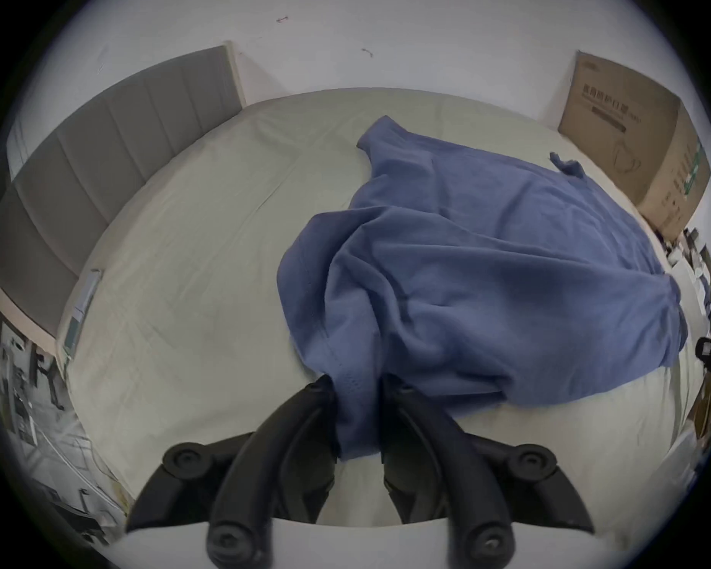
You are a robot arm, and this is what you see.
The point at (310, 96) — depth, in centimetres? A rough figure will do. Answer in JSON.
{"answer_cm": 59}
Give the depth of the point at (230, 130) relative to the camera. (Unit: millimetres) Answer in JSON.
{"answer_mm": 448}
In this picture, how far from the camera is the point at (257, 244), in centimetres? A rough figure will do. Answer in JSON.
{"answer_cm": 18}
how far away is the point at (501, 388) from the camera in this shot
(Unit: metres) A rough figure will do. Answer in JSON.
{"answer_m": 0.12}
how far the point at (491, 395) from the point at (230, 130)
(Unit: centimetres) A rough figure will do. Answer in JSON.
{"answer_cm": 76}
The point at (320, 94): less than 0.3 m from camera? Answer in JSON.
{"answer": false}
